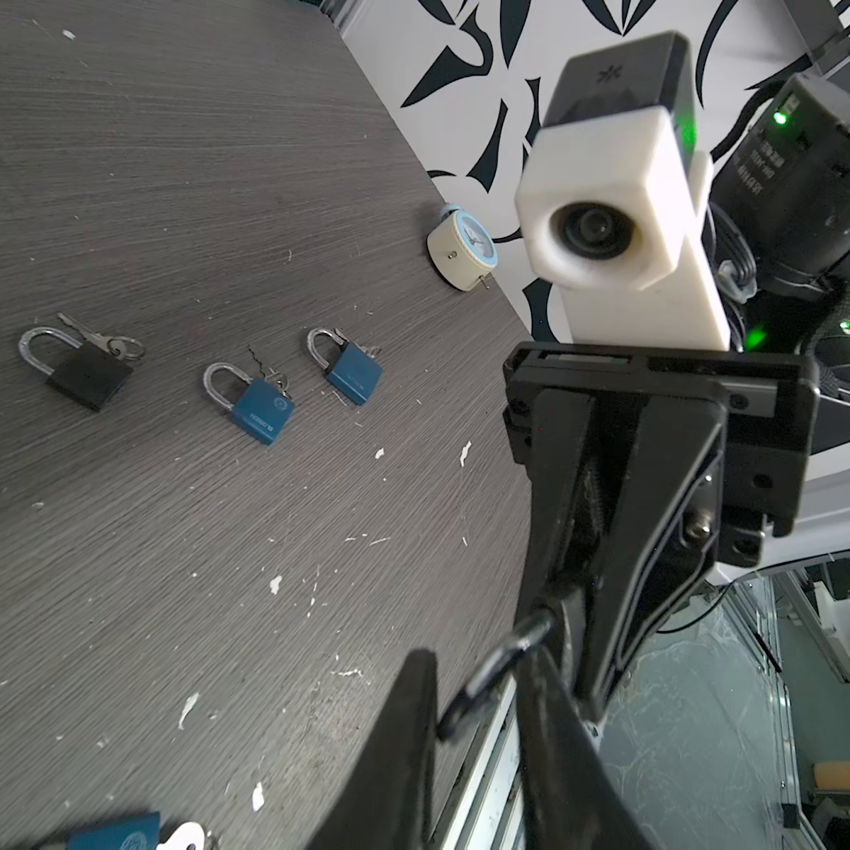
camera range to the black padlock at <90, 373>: 27.8 cm.
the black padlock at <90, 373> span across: 3.0 cm.
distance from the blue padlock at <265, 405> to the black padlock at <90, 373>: 10.1 cm.
